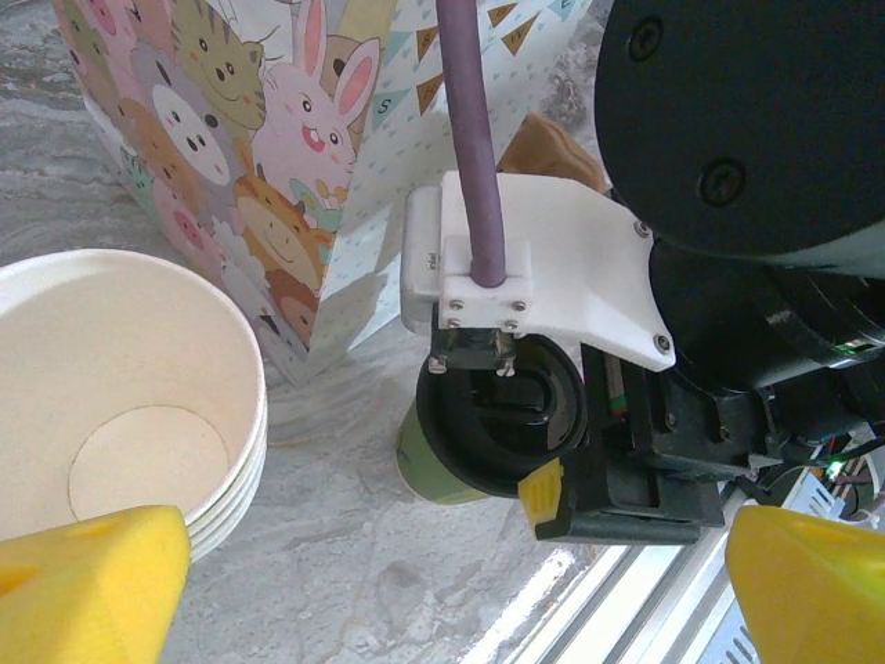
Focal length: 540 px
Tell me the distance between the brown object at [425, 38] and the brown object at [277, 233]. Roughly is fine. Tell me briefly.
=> It comes to 12cm.
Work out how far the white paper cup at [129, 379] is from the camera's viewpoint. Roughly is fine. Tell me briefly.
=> The depth is 22cm.
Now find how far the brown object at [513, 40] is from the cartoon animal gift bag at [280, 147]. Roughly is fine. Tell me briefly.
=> About 9cm, straight-line.
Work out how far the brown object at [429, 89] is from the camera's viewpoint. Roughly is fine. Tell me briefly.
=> I'd say 17cm.
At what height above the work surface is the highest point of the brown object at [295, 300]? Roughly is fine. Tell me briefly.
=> It reaches 11cm.
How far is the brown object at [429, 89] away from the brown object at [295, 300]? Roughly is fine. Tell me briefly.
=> Somewhere around 13cm.
